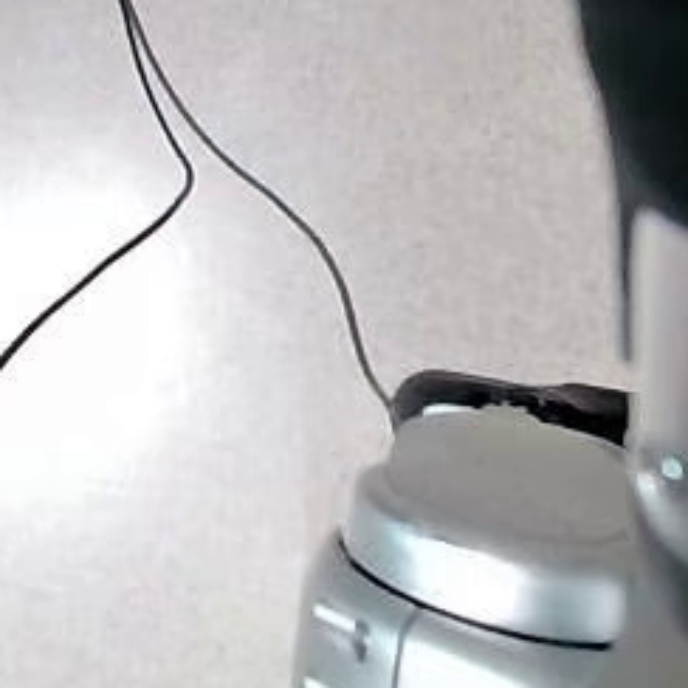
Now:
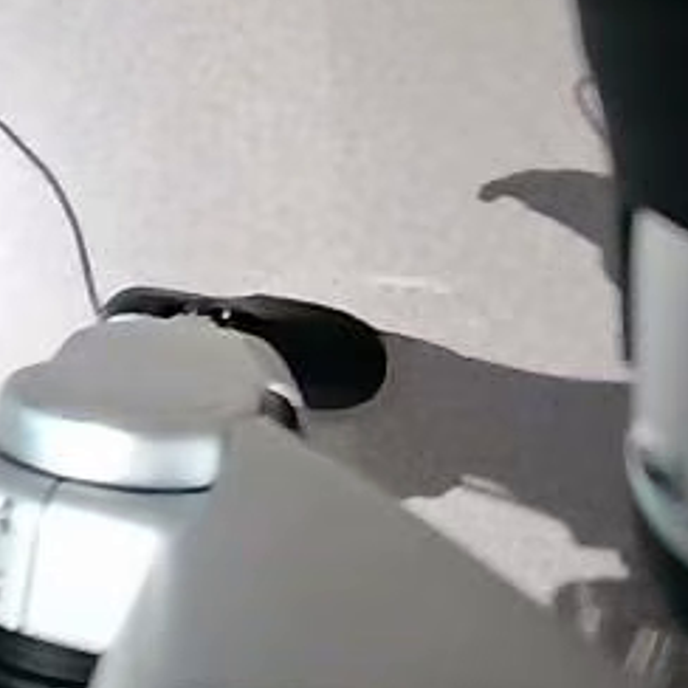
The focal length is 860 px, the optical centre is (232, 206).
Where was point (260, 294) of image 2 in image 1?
[574, 383]
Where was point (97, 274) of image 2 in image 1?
[373, 351]
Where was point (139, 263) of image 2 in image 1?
[430, 344]
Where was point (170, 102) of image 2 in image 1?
[448, 166]
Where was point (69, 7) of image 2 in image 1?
[333, 76]
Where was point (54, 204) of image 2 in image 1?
[326, 274]
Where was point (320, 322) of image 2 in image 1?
hidden
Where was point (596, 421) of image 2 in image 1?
out of view
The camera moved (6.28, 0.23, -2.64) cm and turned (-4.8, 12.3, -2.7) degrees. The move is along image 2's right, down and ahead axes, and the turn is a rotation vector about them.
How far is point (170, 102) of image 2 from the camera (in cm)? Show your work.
In image 1: (448, 166)
Lens distortion: small
With the camera's turn undone = (448, 166) rotated by (4.8, -12.3, 2.7) degrees = (263, 101)
Shift in x = 263 − 170 = 93 px
Pixels from centre = 263 − 232 = 31 px
Depth = (focal length × move right − pixels from centre × move ahead) / shift = (860 × 6.28 − 31 × (-2.64)) / 93 = (5400.8 − (-81.84)) / 93 = 5482.64 / 93 = 59.0 cm
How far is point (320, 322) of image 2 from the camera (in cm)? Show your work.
In image 1: hidden, so can't triangulate
Depth ≈ 55.1 cm
